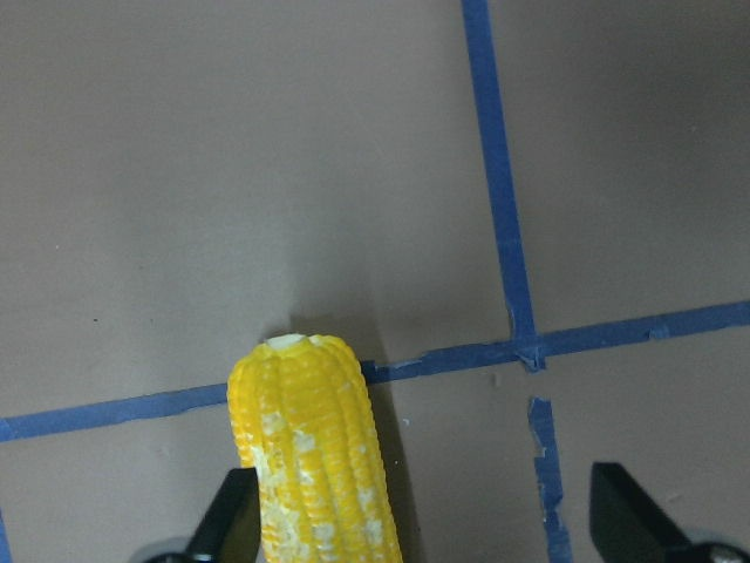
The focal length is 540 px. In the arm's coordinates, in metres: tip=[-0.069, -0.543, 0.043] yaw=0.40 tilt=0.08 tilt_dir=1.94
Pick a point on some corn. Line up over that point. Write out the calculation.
Corn: at (300, 411)
Going straight down, the gripper lands at: (409, 417)
Error right in the picture ≈ -0.037 m
Error up in the picture ≈ 0.017 m
Picture right, in the arm's axes = (cos(yaw), sin(yaw)) = (cos(0.40), sin(0.40)) = (0.921, 0.389)
Picture up, in the arm's axes = (-sin(yaw), cos(yaw)) = (-0.389, 0.921)
Move = error right × picture right + error up × picture up = -0.037 × (0.921, 0.389) + 0.017 × (-0.389, 0.921) = (-0.041, 0.001) m
Target = tip + move = (-0.069, -0.543) + (-0.041, 0.001) = (-0.110, -0.542) m
Distance to move = √((-0.041)² + 0.001²) = 0.041 m
Lined up before moving (within 0.02 m)? 0.041 ≥ 0.02, so no
